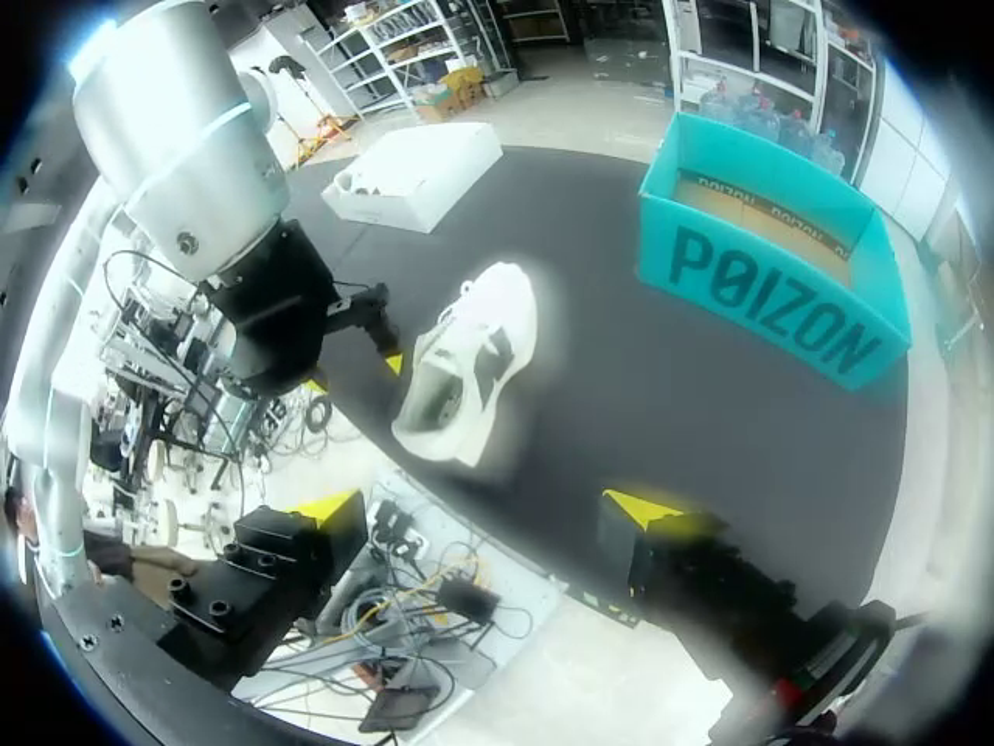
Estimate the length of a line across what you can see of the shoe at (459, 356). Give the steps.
True span ≈ 12.4 cm
Opposite edges: (418, 335), (508, 381)
Apparent span = sqrt((508 - 418)^2 + (381 - 335)^2) = 101 px
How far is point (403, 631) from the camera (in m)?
0.874
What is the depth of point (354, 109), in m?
3.327
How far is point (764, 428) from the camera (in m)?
0.296
